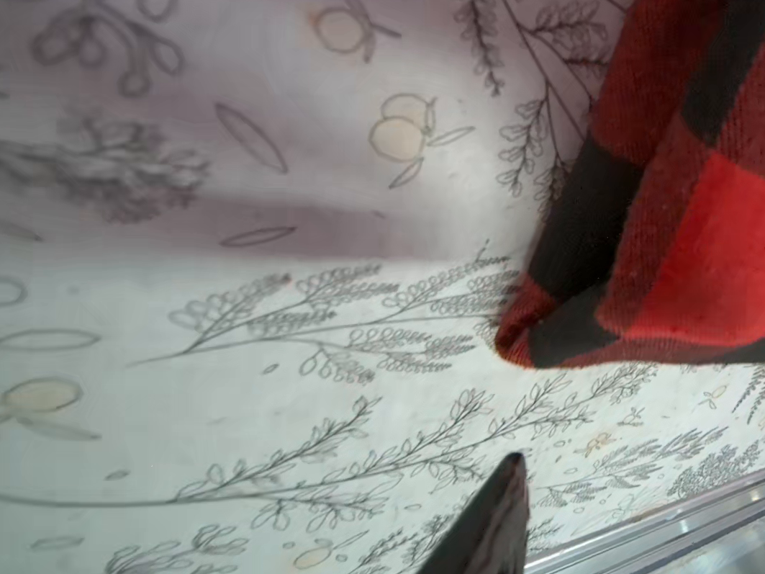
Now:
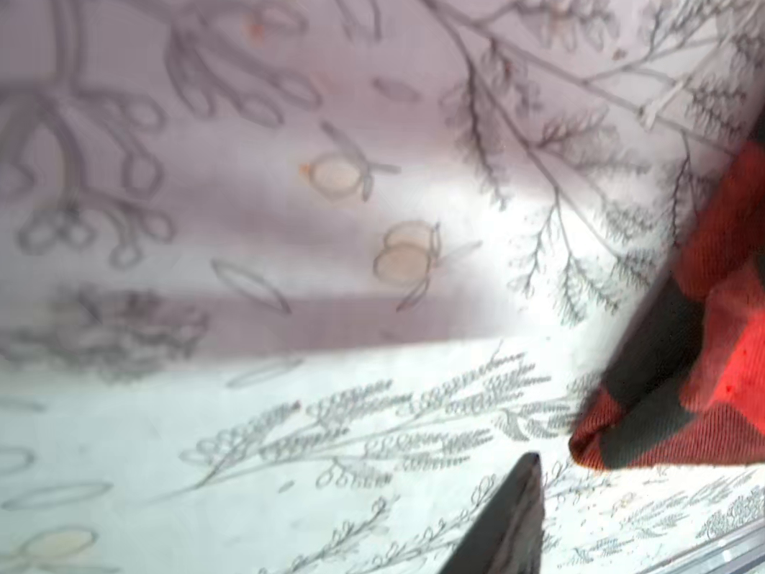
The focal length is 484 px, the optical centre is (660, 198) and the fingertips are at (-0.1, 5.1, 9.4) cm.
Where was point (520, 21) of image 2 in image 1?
out of view
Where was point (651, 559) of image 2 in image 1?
[623, 513]
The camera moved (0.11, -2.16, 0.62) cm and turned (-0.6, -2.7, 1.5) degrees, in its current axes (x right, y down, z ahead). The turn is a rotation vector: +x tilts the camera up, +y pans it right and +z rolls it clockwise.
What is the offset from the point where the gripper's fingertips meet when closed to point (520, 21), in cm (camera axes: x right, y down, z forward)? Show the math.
Same point in image 1: out of view, so can't triangulate
Depth by eye ≈ 7.6 cm
Right of the camera ≈ -2.2 cm
Down from the camera ≈ -2.6 cm
From the fingertips = (right, down, depth) − fingertips = (-2.2, -2.6, 7.6) − (-0.1, 5.1, 9.4) = (-2.1, -7.7, -1.8) cm
Between the fingers? no
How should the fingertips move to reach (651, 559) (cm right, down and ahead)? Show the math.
Same point in image 1: (623, 513)
Lens distortion: small
With the camera's turn undone = (623, 513) rotated by (0.6, 2.7, -1.5) degrees = (654, 506)
Shift in y = 506 − 559 = -53 px
Pixels from centre = 506 − 198 = 308 px
Depth = (focal length × move down − pixels from centre × move ahead) / shift = (484 × (-2.16) − 308 × 0.62) / (-53) = (-1045.44 − 190.96) / (-53) = -1236.4 / (-53) = 23.3 cm
Right of the camera ≈ -0.4 cm
Down from the camera ≈ 16.2 cm
From the fingertips = (right, down, depth) − fingertips = (-0.4, 16.2, 23.3) − (-0.1, 5.1, 9.4) = (-0.3, 11.1, 13.9) cm
Between the fingers? no
